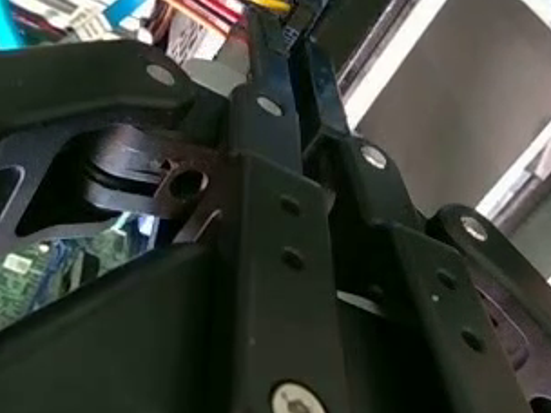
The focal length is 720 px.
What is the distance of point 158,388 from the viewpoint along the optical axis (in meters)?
0.071

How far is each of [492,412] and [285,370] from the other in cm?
2.4

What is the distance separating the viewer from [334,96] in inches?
5.56

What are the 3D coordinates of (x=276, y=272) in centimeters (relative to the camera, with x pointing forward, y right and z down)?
(8.2, 0.0, 0.7)

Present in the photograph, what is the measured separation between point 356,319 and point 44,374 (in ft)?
0.135

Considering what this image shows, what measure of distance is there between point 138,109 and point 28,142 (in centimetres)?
1.9

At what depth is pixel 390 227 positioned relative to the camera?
0.107 meters

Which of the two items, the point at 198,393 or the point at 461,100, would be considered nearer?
the point at 198,393

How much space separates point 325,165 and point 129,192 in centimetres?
3.5

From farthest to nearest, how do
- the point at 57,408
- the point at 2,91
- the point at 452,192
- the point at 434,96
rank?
the point at 434,96
the point at 452,192
the point at 2,91
the point at 57,408

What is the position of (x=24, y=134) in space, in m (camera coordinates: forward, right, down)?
(0.085, -0.030, -0.009)

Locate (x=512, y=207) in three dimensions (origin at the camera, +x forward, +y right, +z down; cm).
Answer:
(18.4, 5.9, 0.0)

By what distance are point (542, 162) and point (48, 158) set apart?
4.97 inches

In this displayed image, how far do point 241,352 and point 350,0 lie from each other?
11.4 centimetres

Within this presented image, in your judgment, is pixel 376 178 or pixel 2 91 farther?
pixel 376 178

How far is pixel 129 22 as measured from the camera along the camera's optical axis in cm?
27.4

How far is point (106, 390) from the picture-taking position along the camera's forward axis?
0.068 meters

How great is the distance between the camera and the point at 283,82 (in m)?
0.133

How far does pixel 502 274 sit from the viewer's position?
11.2cm

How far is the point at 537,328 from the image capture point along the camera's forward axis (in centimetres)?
10.7

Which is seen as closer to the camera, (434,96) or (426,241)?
(426,241)

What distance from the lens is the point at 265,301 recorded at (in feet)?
0.252

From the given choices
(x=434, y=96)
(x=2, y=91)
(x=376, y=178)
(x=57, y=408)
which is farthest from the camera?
(x=434, y=96)
